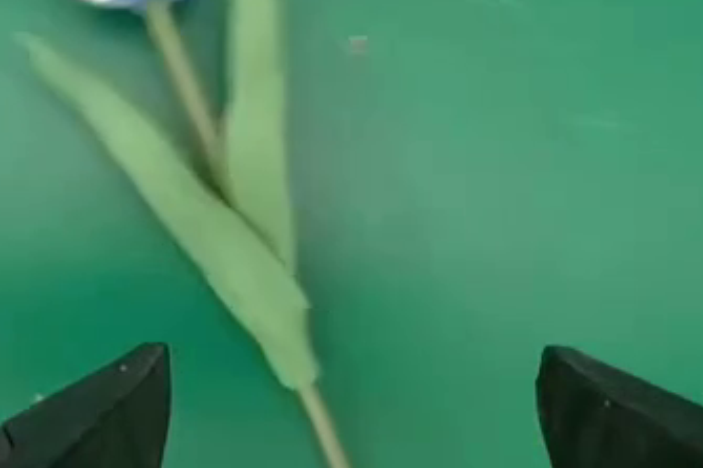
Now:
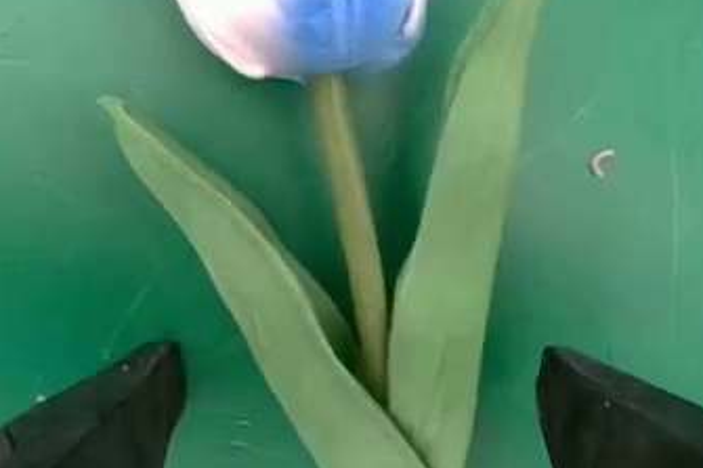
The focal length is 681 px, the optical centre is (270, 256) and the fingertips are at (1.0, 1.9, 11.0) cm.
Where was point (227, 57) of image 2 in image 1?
out of view
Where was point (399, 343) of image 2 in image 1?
[233, 163]
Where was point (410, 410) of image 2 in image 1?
[247, 202]
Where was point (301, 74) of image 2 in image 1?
[132, 1]
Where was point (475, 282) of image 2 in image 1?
[269, 114]
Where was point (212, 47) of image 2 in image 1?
out of view
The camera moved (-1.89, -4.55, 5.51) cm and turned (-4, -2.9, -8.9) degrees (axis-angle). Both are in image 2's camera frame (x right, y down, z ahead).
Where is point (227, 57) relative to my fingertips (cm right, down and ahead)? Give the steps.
In image 1: out of view, so can't triangulate
Depth ≈ 9.1 cm
Right of the camera = (x - centre x) · depth / focal length = (227 - 270) · 9.1 / 681 = -0.6 cm
Down from the camera = (y - centre y) · depth / focal length = (57 - 256) · 9.1 / 681 = -2.7 cm
From the fingertips = (right, down, depth) - fingertips = (-0.6, -2.7, 9.1) - (1.0, 1.9, 11.0) = (-1.6, -4.6, -1.9) cm
Between the fingers? no
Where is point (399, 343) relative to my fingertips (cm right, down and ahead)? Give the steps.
In image 1: (233, 163)
Lens distortion: small
Corrected for the turn = (233, 163) rotated by (4, 2.9, 8.9) degrees = (286, 112)
Parallax in y = 112 - 343 = -231 px
Pixels from centre = 112 - 256 = -144 px
Depth = (focal length · move down - pixels from centre · move ahead) / parallax = (681 · (-4.55) - (-144) · 5.51) / (-231) = (-3098.55 - (-793.44)) / (-231) = -2305.11 / (-231) = 10.0 cm
Right of the camera = (x - centre x) · depth / focal length = (399 - 270) · 10.0 / 681 = 1.9 cm
Down from the camera = (y - centre y) · depth / focal length = (343 - 256) · 10.0 / 681 = 1.3 cm
From the fingertips = (right, down, depth) - fingertips = (1.9, 1.3, 10.0) - (1.0, 1.9, 11.0) = (0.9, -0.6, -1.0) cm
Between the fingers? yes
